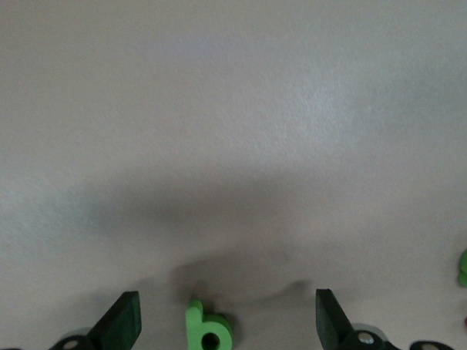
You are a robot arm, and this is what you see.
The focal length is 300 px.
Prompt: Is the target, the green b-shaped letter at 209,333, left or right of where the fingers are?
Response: left

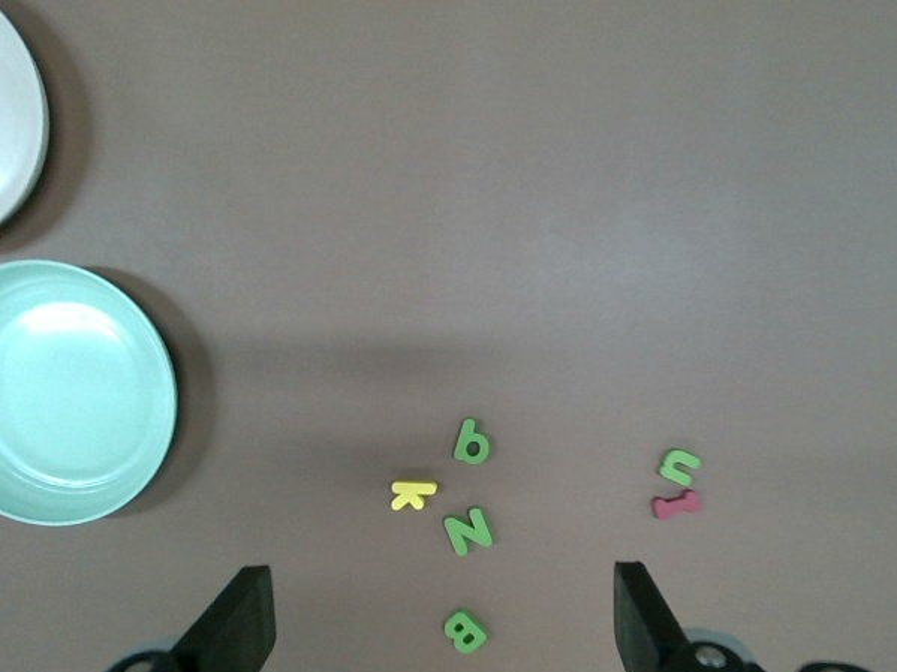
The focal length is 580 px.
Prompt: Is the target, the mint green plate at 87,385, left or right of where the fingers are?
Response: left

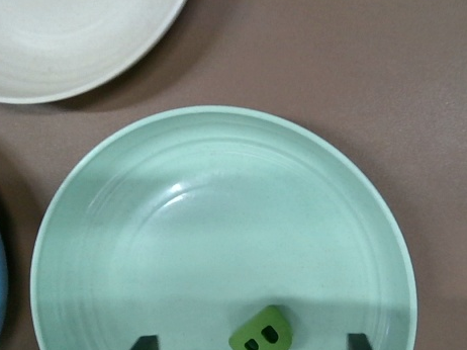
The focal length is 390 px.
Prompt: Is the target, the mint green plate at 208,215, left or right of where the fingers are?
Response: left

